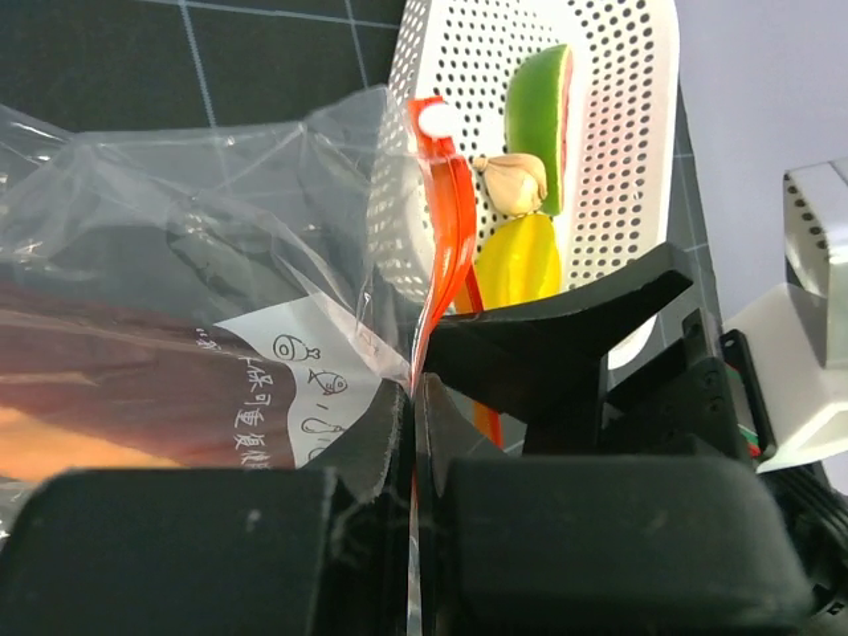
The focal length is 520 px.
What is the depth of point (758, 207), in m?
0.622
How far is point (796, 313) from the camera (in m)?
0.141
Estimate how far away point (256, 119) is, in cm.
30.3
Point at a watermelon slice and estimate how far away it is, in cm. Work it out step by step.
Position in the image: (537, 96)
Edge pixels: (505, 126), (565, 130)
Span in the image = √((565 − 505)² + (130 − 126)²) = 60 px
True span ≈ 4.9 cm
Distance = focal length × true span / span in the image = 520 × 4.9 / 60 = 42.5 cm
